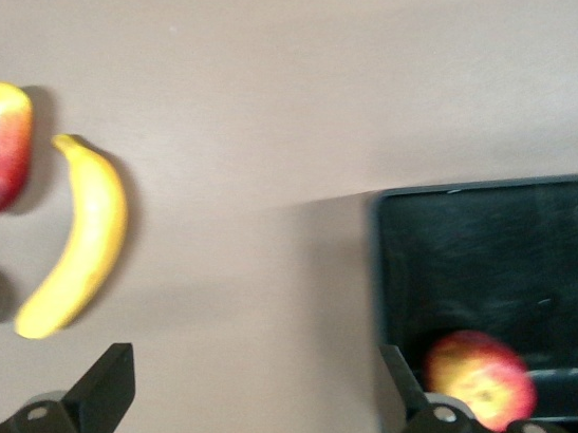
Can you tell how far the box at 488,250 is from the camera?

Roughly 36 centimeters.

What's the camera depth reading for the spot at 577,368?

Roughly 37 centimeters.

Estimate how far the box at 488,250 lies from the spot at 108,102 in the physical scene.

Roughly 36 centimeters.

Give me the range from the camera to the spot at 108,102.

Roughly 36 centimeters.

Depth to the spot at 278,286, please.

Roughly 37 centimeters.

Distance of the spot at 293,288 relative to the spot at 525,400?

Roughly 20 centimeters.

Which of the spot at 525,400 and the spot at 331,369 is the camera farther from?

The spot at 331,369.

